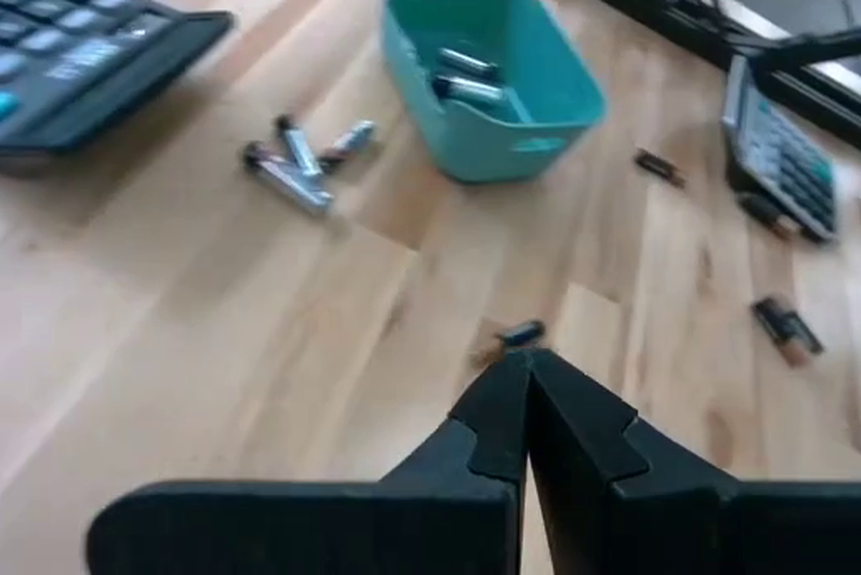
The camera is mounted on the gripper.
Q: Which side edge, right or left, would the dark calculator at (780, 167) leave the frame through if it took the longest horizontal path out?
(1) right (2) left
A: 2
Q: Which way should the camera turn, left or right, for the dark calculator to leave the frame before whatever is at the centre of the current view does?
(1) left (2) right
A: 1
